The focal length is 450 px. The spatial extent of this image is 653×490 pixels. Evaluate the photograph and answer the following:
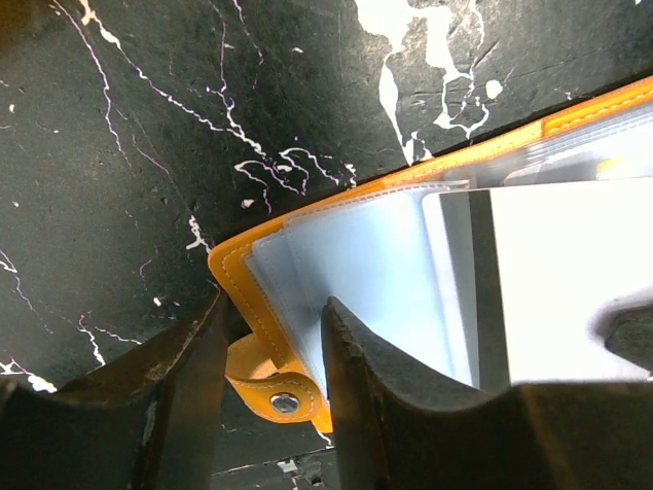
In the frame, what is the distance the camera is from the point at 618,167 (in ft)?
0.41

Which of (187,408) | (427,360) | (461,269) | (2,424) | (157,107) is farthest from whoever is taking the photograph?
(427,360)

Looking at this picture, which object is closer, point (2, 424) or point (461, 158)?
point (2, 424)

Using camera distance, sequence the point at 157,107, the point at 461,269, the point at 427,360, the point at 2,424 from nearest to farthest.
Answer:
the point at 2,424
the point at 157,107
the point at 461,269
the point at 427,360

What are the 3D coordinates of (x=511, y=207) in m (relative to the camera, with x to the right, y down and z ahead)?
(0.049, -0.010, 0.123)

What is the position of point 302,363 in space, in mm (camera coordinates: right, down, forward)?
(-9, 43, 159)

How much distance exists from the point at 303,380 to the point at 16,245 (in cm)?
10.3

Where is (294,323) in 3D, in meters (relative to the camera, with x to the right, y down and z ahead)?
(-0.011, 0.027, 0.150)

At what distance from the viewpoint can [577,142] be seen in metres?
0.12

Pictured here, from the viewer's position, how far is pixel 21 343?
153 millimetres

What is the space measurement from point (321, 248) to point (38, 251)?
89 millimetres

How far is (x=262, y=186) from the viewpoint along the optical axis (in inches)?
5.01

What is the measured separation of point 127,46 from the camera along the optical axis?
0.10 metres

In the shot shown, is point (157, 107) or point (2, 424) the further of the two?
point (157, 107)

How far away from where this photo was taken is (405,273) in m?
0.14

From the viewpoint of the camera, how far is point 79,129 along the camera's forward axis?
11.1 cm

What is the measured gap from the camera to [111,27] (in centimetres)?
9.9

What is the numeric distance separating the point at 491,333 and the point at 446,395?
84 millimetres

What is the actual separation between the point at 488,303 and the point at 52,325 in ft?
0.49

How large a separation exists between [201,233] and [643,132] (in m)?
0.12

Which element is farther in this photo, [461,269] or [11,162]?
[461,269]

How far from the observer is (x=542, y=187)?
0.393 ft

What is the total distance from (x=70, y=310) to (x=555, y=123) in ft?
0.53
